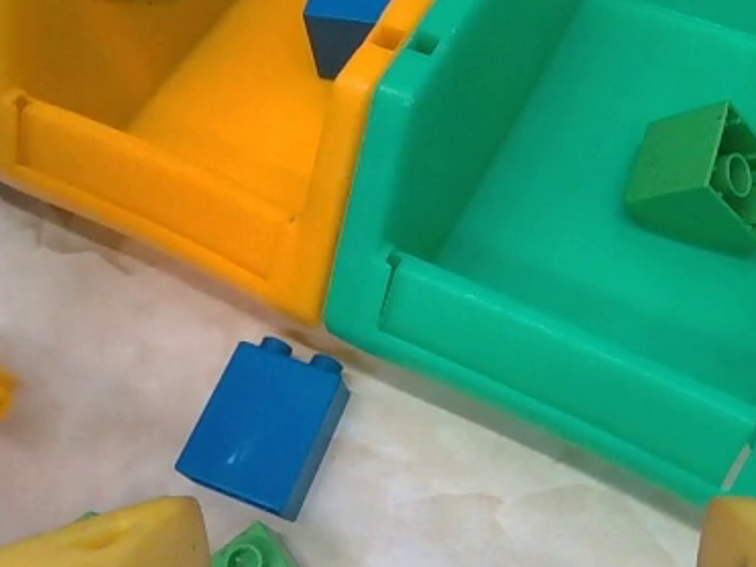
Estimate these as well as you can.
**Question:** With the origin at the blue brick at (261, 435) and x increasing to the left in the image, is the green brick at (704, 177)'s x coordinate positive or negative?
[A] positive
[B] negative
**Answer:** [B] negative

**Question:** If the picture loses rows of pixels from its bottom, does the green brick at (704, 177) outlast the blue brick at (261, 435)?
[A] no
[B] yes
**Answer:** [B] yes

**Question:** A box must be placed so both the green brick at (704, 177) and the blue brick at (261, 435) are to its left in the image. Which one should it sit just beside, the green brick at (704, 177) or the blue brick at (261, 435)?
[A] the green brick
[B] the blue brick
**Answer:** [A] the green brick

